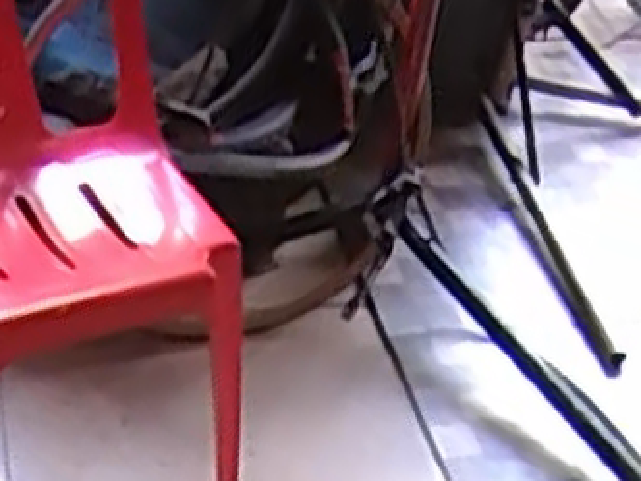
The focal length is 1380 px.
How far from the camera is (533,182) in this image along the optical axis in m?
2.465

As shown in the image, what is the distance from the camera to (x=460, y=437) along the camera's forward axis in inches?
79.41

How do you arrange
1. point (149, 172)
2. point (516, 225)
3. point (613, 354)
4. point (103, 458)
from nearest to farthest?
point (149, 172)
point (103, 458)
point (613, 354)
point (516, 225)

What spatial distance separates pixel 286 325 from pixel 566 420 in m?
0.456

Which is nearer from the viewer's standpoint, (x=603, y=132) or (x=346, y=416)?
(x=346, y=416)

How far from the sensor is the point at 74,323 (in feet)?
4.987

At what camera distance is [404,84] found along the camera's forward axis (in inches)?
81.83

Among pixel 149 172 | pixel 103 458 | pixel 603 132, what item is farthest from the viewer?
pixel 603 132

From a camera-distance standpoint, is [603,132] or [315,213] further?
[603,132]

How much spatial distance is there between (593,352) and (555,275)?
7.44 inches

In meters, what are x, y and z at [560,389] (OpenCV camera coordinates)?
(0.369, 0.228, 2.113)

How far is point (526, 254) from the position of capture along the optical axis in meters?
2.373

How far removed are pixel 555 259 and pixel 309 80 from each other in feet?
1.780

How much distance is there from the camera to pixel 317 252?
227.1 cm

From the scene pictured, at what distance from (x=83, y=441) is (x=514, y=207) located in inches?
34.50

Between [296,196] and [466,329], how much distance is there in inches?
13.80

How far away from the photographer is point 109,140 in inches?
71.15

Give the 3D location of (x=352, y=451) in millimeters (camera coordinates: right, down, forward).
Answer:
(46, 300, 1977)

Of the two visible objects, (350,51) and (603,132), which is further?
(603,132)

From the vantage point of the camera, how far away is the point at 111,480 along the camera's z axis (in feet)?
6.372

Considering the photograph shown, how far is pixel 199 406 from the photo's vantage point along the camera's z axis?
6.300 ft

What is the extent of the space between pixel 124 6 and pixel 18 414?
2.096 feet

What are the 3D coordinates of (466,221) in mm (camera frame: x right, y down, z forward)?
(261, -35, 2461)
